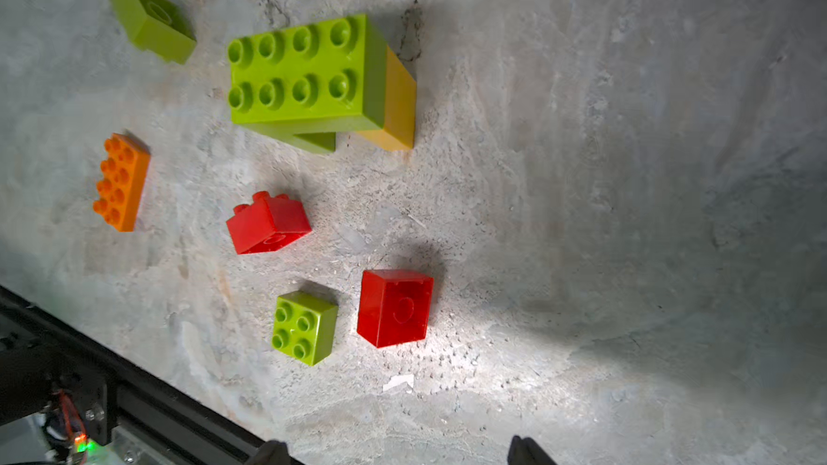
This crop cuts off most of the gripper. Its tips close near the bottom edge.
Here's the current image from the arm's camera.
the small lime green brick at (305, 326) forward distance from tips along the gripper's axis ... 0.087 meters
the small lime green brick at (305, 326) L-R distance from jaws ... 0.051 meters to the left
